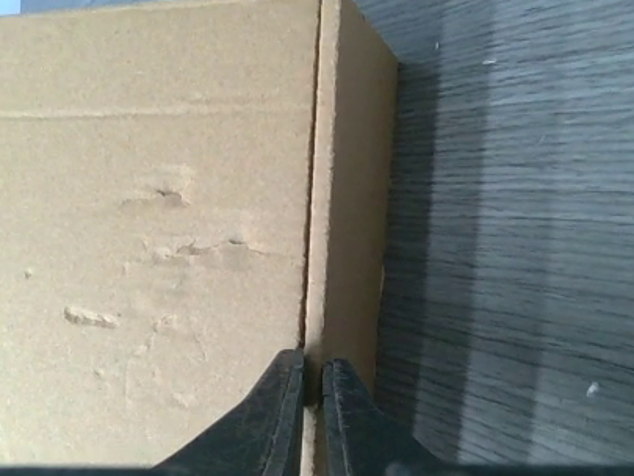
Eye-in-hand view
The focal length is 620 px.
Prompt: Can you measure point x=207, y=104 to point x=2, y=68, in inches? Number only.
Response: 2.5

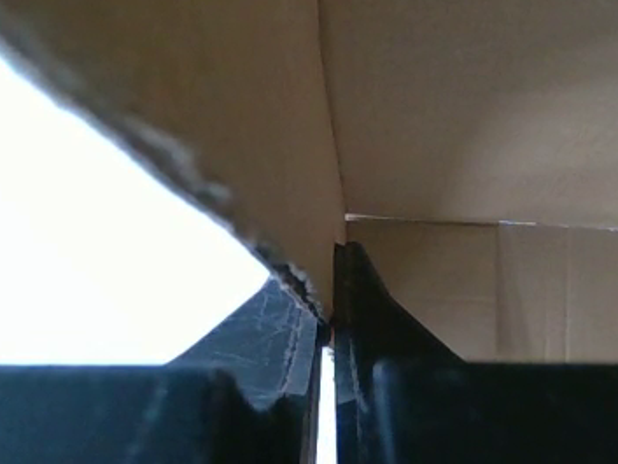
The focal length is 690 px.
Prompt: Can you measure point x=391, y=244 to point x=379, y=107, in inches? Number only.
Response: 3.5

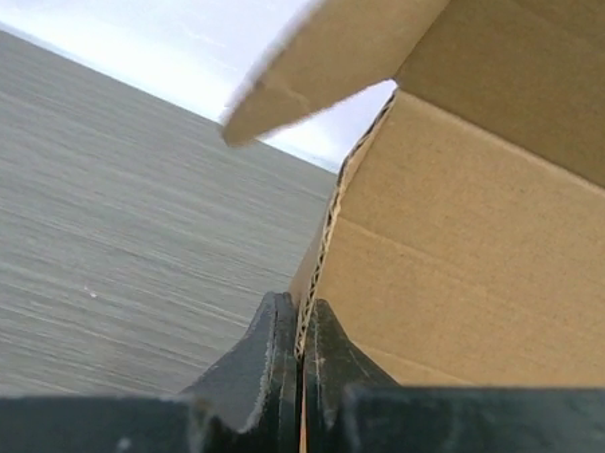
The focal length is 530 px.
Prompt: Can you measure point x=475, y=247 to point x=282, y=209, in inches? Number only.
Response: 11.7

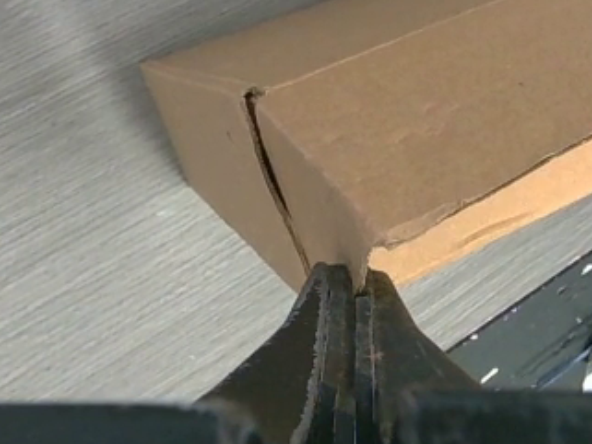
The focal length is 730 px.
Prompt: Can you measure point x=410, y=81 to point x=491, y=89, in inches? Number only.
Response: 0.7

